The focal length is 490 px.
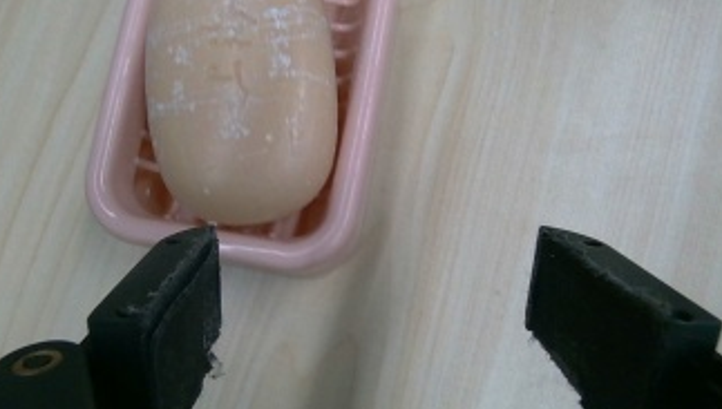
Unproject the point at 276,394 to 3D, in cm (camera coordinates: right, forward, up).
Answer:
(-3.0, 16.4, -6.6)

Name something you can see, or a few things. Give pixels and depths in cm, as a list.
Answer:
- soap (242, 83): 13.6 cm

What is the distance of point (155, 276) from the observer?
74 mm

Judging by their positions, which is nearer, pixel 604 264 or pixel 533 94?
pixel 604 264

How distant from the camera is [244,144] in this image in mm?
135

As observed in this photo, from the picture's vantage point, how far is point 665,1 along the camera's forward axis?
0.189m

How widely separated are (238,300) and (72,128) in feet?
0.310

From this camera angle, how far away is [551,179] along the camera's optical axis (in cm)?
17.7

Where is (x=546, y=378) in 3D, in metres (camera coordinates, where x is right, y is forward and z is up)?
(0.063, 0.165, -0.059)

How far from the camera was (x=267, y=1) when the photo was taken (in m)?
0.141

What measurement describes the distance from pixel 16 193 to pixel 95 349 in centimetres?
15.1

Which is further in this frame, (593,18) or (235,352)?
(593,18)

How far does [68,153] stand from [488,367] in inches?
6.87

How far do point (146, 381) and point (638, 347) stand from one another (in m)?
0.070

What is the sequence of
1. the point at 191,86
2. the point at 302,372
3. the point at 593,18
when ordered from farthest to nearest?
the point at 593,18
the point at 302,372
the point at 191,86

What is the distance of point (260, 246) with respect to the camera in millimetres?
142

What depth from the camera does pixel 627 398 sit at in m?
0.073

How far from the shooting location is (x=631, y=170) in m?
0.177
